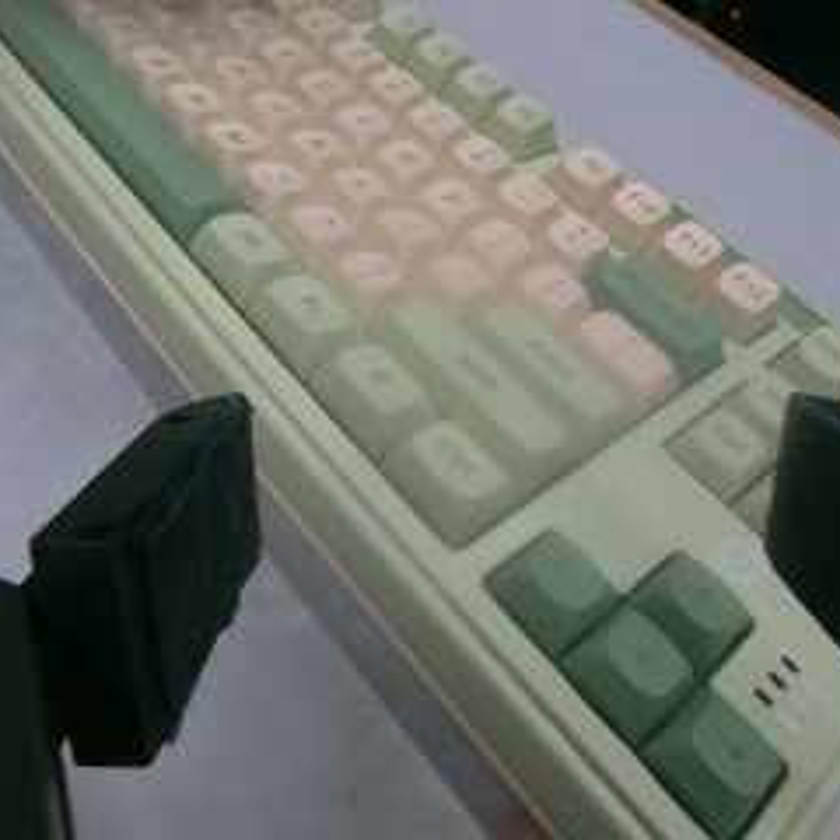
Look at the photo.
Please determine how far apart the keyboard located at column 519, row 358 and the Ctrl key located at column 442, row 470 are. (Unit: inches) It comes to 1.5 inches.
Determine the physical width of the Ctrl key located at column 442, row 470. (Unit: inches) I'd say 0.9 inches.
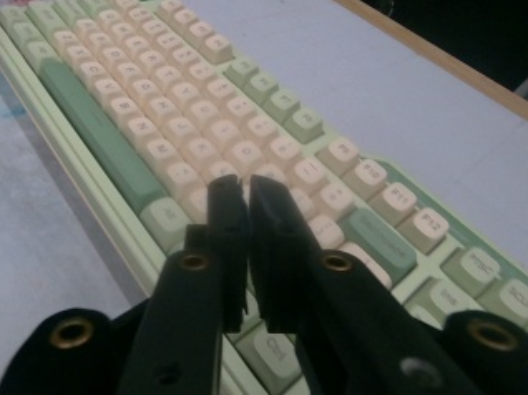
Please determine how far apart the green space bar located at column 141, row 190 and the keyboard located at column 163, row 113 are. (Unit: inches) It comes to 2.1 inches.
Determine the physical width of the green space bar located at column 141, row 190. (Unit: inches) I'd say 0.6 inches.
